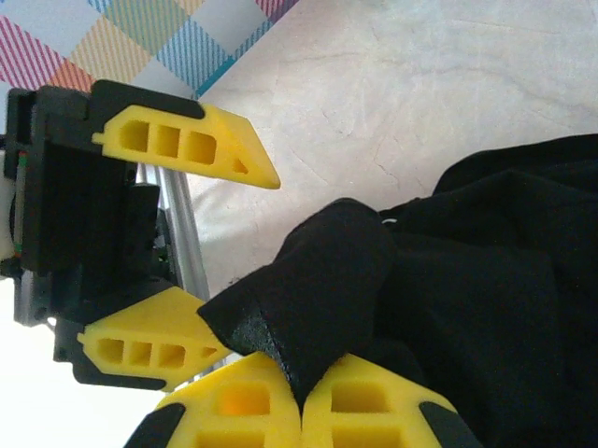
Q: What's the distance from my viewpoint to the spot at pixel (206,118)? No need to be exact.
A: About 13cm
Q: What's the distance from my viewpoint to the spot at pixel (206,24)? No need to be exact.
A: About 57cm
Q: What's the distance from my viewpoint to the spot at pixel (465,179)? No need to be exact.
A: About 26cm
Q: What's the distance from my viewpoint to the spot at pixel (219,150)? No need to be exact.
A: About 13cm
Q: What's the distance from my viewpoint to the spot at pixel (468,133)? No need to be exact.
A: About 30cm
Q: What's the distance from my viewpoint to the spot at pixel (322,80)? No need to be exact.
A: About 43cm
